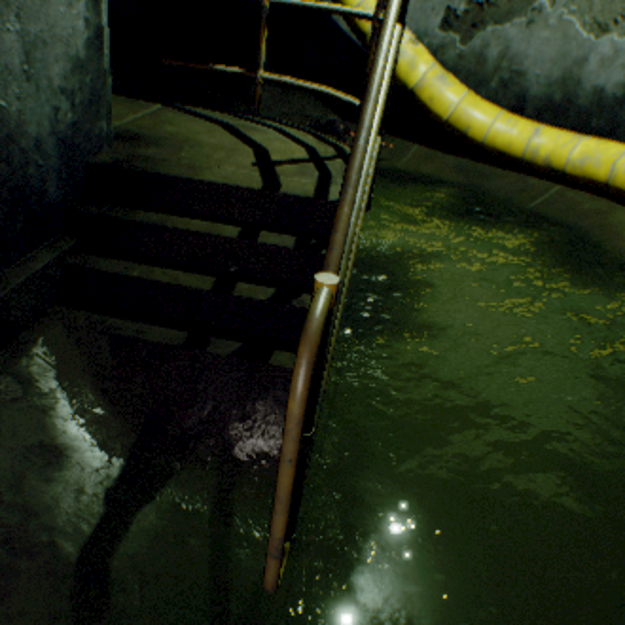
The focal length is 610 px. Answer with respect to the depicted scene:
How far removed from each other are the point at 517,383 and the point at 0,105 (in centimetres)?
301

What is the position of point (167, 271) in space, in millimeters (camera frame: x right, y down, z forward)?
(-699, -174, 2880)

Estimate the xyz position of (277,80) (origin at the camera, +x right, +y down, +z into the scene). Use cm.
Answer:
(-27, -158, 448)

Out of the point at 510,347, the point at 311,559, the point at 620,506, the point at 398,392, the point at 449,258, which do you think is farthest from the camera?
the point at 449,258

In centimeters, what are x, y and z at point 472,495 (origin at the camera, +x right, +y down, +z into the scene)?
(72, 85, 274)

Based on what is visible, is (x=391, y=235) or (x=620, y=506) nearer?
(x=620, y=506)

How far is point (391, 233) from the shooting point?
575 centimetres

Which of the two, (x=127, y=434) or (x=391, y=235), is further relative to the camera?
(x=391, y=235)

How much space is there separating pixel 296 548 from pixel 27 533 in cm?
94

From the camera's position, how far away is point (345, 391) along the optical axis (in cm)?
335

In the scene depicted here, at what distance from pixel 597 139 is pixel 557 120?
1.95 ft

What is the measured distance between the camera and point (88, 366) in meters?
2.56

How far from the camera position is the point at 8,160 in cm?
247

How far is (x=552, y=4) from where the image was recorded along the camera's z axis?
643cm

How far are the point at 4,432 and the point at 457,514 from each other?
6.18ft

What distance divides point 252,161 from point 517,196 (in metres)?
3.73

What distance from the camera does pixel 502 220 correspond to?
5.99 metres

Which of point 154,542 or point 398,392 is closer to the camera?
point 154,542

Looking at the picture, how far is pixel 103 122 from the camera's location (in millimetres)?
3253

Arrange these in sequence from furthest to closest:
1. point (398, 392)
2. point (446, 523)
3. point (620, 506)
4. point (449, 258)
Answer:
point (449, 258) → point (398, 392) → point (620, 506) → point (446, 523)

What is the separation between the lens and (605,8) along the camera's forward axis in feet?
20.1

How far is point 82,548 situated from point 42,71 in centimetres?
198

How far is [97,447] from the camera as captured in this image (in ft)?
7.50
